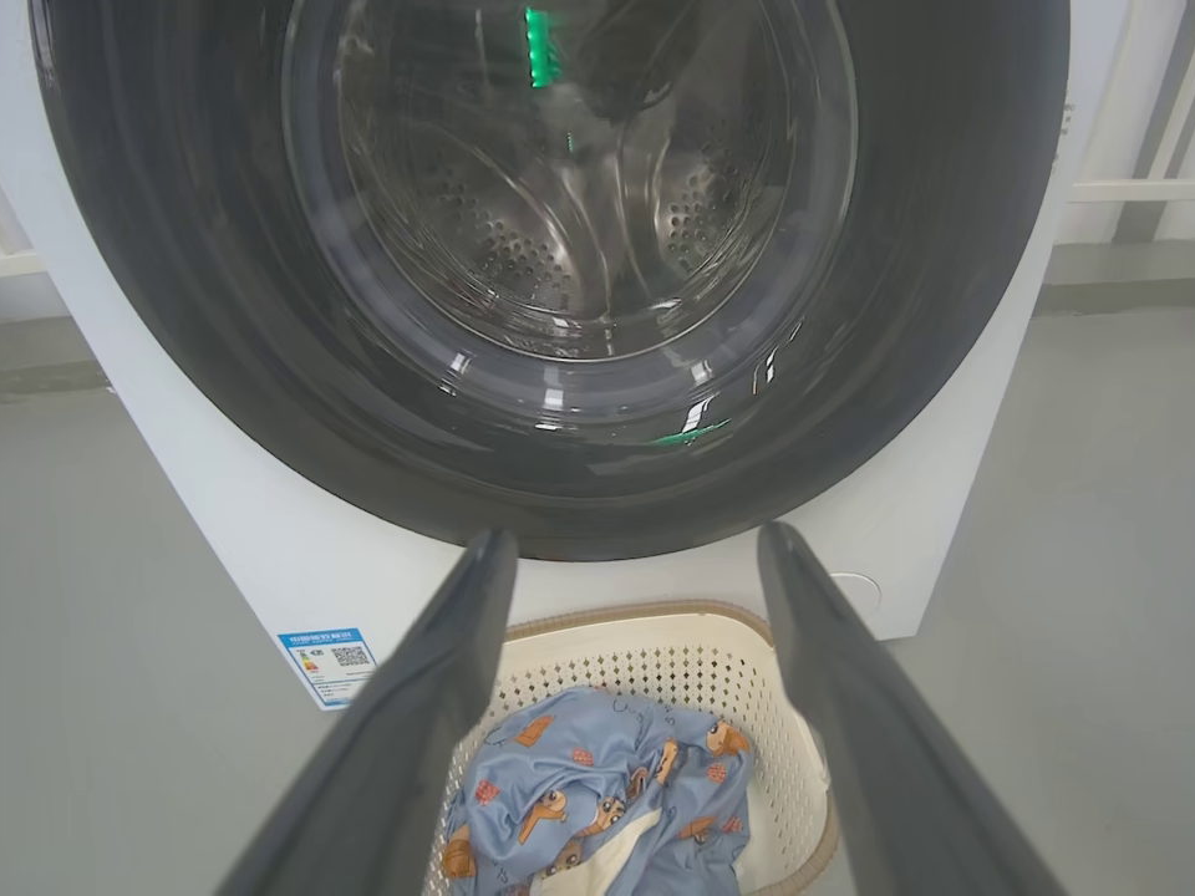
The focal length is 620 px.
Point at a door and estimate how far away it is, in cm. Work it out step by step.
Location: (169, 312)
Edge pixels: (117, 280), (1005, 280)
Apparent size = 1005 - 117 = 888 px
Physical size ≈ 46.9 cm
Depth = focal length * physical size / apparent size = 620 * 46.9 / 888 = 32.7 cm
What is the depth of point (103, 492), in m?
0.839
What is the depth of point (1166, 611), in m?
0.631
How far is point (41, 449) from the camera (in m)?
0.907
